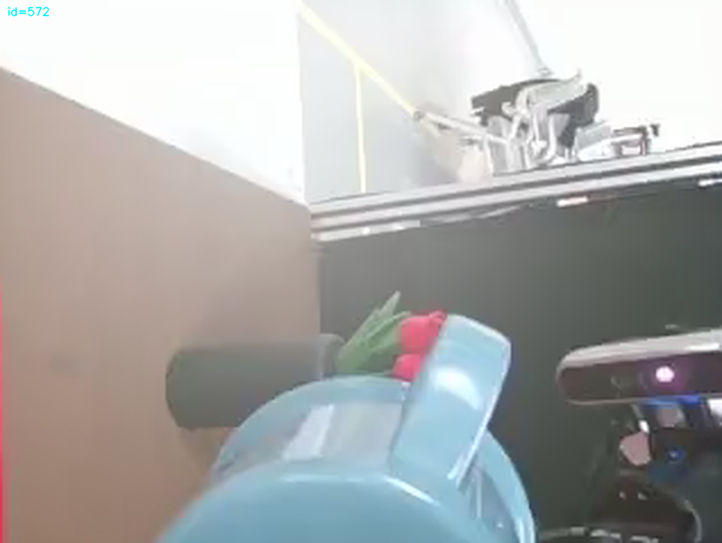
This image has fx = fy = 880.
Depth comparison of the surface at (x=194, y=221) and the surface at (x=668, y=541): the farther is the surface at (x=194, y=221).
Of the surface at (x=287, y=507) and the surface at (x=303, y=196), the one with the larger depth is the surface at (x=303, y=196).
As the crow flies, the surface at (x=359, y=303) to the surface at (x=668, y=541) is 101.0 cm.
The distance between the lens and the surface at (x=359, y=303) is 137.3 cm.
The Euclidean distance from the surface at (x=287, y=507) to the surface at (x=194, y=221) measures 96.5 cm.
